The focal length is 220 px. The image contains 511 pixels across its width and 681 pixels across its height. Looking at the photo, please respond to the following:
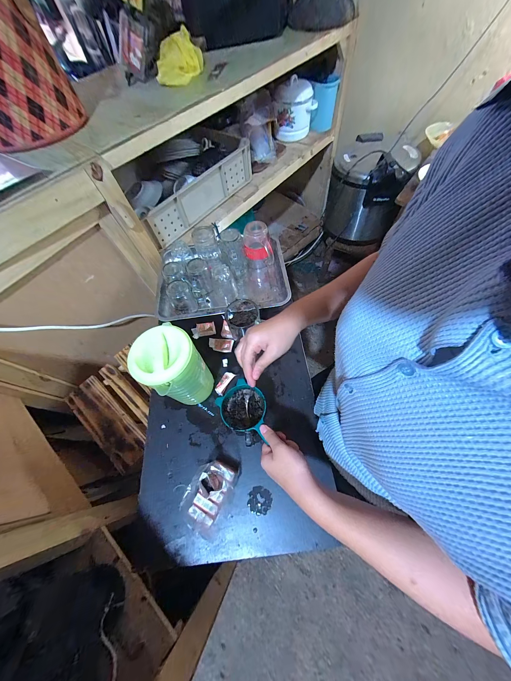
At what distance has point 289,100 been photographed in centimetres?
102.0

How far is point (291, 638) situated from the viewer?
2.761 ft

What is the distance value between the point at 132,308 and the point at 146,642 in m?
0.809

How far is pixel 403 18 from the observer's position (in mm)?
889

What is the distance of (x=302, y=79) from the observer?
0.984m

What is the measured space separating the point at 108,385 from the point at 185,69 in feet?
3.352

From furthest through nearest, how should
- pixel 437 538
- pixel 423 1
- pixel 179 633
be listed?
1. pixel 423 1
2. pixel 179 633
3. pixel 437 538

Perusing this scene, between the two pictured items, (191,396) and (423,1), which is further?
(423,1)

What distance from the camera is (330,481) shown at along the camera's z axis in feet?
1.484

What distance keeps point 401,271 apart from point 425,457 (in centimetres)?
17.5

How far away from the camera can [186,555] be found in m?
0.411

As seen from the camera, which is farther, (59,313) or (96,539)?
(59,313)

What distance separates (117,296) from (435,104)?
1511mm

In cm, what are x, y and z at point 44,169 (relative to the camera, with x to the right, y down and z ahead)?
(-49.1, -39.7, 51.9)

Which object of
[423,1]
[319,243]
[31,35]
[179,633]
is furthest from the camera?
[319,243]

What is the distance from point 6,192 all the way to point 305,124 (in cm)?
121.3

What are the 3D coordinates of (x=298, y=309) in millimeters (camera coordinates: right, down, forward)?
(71, -51, 366)

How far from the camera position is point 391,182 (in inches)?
36.42

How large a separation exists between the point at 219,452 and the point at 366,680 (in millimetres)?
1119

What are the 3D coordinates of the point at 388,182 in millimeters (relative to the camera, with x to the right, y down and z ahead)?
(554, -656, 928)

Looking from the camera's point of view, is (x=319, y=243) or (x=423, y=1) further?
(x=319, y=243)

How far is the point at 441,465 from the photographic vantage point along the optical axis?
0.602 feet

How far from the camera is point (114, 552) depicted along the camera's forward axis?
43.9 centimetres
